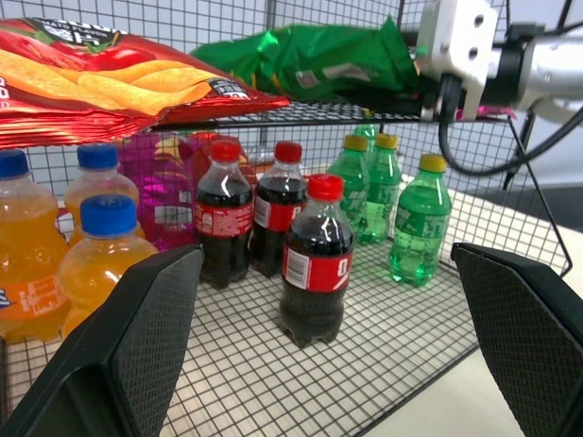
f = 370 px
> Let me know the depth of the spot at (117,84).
17.9 centimetres
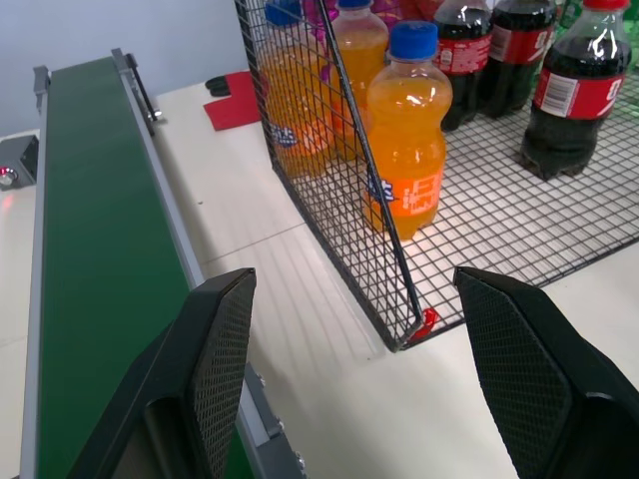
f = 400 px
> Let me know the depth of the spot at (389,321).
26.7 centimetres
